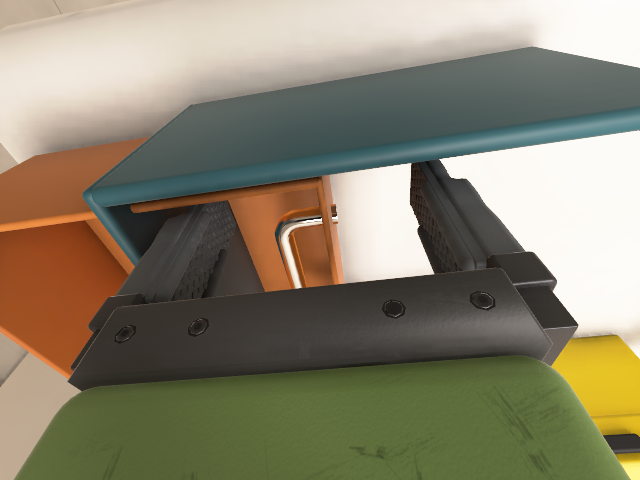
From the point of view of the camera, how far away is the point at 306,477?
0.04 m

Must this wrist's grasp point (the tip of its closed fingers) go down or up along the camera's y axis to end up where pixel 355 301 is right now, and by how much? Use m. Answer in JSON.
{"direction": "down", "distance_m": 0.038}

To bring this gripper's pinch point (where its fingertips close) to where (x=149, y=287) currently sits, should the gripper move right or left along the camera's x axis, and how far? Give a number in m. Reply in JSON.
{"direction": "left", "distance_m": 0.053}

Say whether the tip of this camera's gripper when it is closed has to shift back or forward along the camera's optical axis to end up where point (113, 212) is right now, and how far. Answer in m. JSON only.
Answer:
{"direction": "back", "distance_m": 0.039}

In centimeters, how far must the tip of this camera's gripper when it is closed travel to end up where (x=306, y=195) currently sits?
7.7

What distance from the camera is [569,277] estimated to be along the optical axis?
0.31 metres

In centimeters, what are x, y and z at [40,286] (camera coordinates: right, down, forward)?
(-19.0, 3.2, 19.9)

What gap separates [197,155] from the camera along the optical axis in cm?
11.6

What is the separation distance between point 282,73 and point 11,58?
178 mm

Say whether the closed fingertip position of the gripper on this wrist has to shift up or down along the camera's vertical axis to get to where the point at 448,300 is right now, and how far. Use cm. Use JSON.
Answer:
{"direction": "down", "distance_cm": 3.7}

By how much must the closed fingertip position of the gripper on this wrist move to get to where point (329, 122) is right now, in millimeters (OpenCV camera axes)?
(6, -24, -29)

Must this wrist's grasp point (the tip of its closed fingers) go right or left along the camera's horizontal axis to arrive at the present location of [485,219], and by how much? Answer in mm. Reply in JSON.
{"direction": "right", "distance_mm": 54}

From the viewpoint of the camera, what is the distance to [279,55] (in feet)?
0.60

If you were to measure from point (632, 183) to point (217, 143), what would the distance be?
0.32 m

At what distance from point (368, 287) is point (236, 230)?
191 millimetres

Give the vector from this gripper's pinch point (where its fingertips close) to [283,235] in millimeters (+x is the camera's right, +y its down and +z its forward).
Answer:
(-20, 22, 27)

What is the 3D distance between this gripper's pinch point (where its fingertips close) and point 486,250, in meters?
0.09

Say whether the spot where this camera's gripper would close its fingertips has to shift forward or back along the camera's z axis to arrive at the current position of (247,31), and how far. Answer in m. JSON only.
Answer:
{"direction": "forward", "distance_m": 0.026}

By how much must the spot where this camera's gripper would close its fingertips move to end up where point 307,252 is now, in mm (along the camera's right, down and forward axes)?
(-9, 36, 113)

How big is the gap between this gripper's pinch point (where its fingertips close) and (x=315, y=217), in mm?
23
